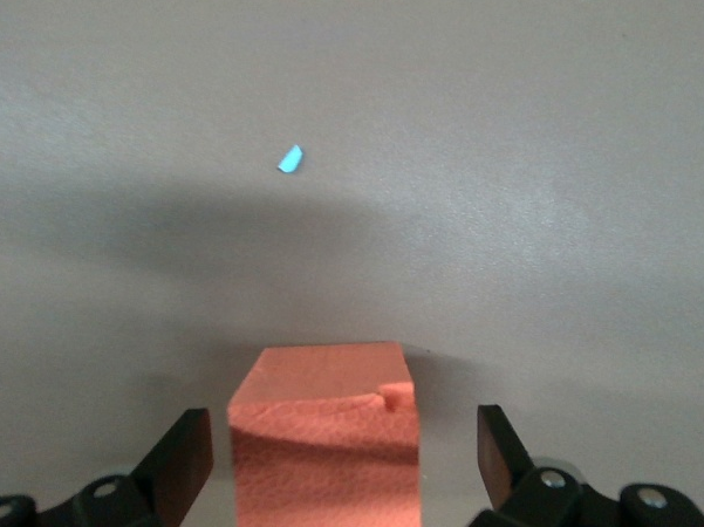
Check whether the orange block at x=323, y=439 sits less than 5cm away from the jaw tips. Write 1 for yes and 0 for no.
1

